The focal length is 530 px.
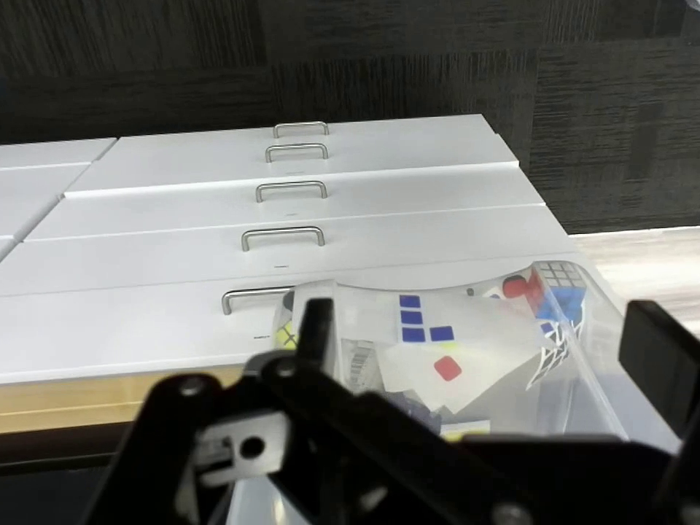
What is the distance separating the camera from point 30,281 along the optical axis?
27.92 inches

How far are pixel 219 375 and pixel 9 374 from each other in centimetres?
21.4

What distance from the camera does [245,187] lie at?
92.0cm

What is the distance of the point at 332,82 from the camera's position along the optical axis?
1.239 meters

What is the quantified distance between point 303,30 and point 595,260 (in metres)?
1.022

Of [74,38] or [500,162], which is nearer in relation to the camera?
[500,162]

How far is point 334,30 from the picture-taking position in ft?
3.863

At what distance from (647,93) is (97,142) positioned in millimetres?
1270

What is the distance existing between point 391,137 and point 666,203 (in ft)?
2.858

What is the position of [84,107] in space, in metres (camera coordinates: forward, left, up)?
(1.265, 0.605, 0.355)

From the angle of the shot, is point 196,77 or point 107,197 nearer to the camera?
point 107,197

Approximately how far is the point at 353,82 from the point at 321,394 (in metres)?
1.216

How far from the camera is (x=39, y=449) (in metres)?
0.516

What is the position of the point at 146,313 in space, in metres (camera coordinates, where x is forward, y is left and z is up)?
(0.628, 0.233, -0.059)

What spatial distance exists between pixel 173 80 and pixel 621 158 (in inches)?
44.05

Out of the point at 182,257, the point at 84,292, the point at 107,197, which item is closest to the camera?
the point at 84,292

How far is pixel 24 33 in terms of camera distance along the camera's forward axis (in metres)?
1.174

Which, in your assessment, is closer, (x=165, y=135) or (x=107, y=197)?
(x=107, y=197)

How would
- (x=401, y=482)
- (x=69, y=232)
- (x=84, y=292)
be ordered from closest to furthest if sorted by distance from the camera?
(x=401, y=482), (x=84, y=292), (x=69, y=232)

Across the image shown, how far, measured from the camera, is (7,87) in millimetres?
1238

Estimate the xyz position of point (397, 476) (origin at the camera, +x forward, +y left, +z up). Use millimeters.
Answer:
(79, -7, -32)

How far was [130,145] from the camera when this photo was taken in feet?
3.721

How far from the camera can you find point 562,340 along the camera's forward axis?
1.274ft
